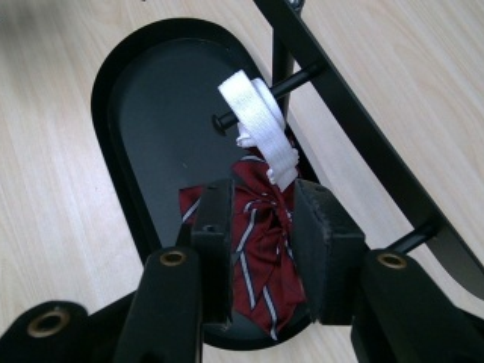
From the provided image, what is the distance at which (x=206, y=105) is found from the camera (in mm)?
314

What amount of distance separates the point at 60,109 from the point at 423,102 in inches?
13.93

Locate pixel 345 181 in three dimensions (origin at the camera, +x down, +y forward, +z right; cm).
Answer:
(-0.1, 29.5, 9.2)

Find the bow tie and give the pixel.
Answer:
[262, 242]

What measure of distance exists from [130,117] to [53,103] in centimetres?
8.7

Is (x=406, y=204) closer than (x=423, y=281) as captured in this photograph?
No

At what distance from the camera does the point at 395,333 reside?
0.054 meters

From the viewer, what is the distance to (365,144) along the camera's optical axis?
11.5 cm

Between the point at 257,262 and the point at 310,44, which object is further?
the point at 257,262

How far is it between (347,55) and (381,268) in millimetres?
300

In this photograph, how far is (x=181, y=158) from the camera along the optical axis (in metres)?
0.304

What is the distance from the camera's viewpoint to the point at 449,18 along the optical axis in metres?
0.326

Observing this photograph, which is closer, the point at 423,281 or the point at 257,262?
the point at 423,281

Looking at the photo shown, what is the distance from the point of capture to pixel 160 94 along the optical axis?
32.0 cm

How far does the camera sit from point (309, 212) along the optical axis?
0.087 m

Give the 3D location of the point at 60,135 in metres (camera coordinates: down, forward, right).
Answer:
(-0.046, 0.320, -0.180)

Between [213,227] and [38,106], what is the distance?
0.337 metres

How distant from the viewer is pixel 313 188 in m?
0.096
